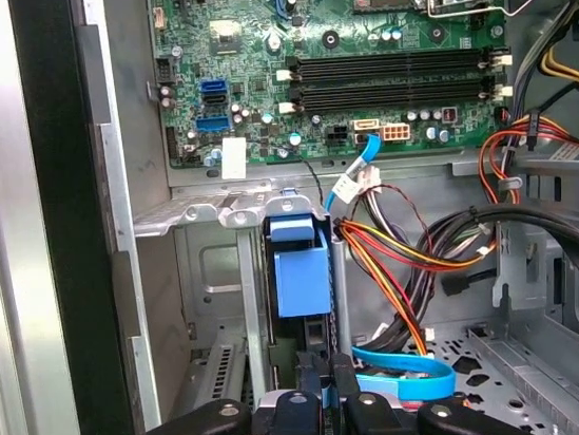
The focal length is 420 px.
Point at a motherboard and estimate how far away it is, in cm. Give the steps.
Location: (301, 53)
Edge pixels: (155, 59), (503, 40)
Apparent size = sqrt((503 - 155)^2 + (59 - 40)^2) = 349 px
True size ≈ 24.2 cm
Depth = focal length * true size / apparent size = 420 * 24.2 / 349 = 29.1 cm
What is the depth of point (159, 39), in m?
0.279
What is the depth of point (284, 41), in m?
0.285
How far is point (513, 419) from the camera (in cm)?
23.1
